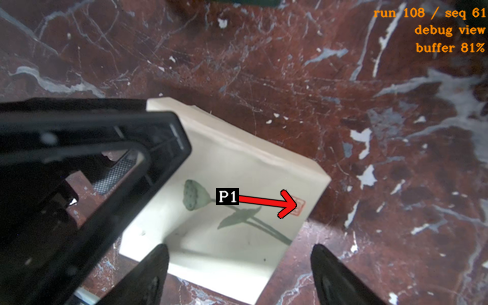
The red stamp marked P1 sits 40 millimeters from the gripper's fingertips.
